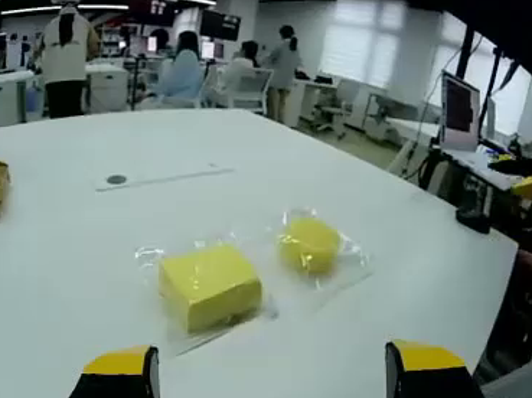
Looking at this photo, which side of the rounder block at pixel (310, 244) holds the square block at pixel (209, 287), right or left?
Answer: Left.
If the arm must approach the square block at pixel (209, 287) from the side without crossing over the rounder block at pixel (310, 244) in the image, should it come from the left or right?
Answer: Left.
